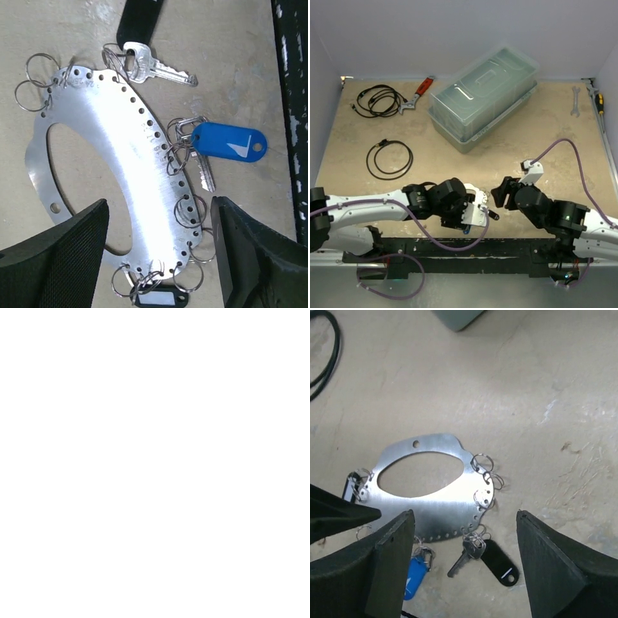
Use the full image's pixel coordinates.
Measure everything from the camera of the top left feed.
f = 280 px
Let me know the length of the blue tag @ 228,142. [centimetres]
5
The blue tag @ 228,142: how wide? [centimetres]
2
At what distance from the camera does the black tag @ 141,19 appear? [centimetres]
17
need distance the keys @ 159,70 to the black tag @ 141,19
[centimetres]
3
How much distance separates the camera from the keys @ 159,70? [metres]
0.18
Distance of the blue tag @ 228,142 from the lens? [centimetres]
18
